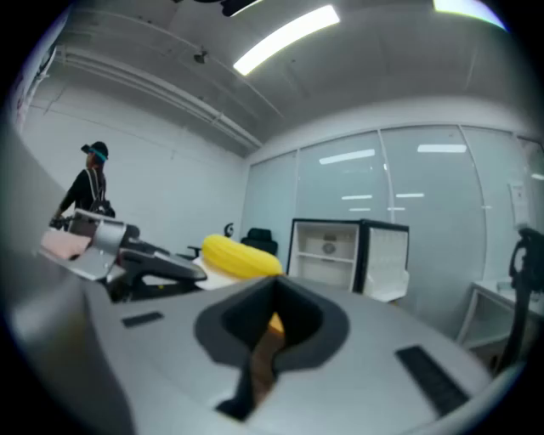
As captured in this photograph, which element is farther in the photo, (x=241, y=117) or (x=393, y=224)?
(x=241, y=117)

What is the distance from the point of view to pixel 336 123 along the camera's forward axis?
4.485 feet

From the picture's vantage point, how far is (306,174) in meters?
1.559

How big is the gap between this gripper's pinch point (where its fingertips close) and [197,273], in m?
0.101

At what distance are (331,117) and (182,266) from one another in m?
2.100

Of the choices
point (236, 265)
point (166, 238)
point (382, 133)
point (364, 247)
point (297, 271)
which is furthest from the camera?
point (166, 238)

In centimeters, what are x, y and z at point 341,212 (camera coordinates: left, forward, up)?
(-68.2, 121.8, 2.1)

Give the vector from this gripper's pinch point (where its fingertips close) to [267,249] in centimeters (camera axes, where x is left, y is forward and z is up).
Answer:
(8.1, 149.1, -38.7)

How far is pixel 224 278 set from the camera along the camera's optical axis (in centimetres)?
16.2

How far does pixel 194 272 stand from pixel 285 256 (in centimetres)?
149.7

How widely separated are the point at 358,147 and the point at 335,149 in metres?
0.269

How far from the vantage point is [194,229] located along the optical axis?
1773 mm

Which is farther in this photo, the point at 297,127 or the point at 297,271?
the point at 297,127

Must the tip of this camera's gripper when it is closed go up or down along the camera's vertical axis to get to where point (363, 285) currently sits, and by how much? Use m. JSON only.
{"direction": "down", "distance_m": 0.277}

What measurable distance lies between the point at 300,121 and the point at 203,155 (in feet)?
5.653

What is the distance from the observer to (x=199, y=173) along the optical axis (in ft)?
6.217

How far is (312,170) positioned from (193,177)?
5.910 ft

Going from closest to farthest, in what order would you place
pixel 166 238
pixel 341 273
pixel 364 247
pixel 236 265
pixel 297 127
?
pixel 236 265 < pixel 364 247 < pixel 341 273 < pixel 166 238 < pixel 297 127

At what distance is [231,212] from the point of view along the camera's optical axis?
2278 mm

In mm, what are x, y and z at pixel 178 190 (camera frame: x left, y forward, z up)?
(1427, 1647, 362)

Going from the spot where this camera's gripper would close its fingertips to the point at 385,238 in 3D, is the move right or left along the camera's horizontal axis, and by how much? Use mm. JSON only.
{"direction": "right", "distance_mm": 564}

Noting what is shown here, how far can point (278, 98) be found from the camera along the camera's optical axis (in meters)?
1.964

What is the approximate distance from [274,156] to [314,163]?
30.15 inches

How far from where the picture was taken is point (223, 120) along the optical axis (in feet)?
5.475

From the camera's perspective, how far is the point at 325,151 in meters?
1.427

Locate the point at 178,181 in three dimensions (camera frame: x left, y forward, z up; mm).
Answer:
(1449, 1637, 506)
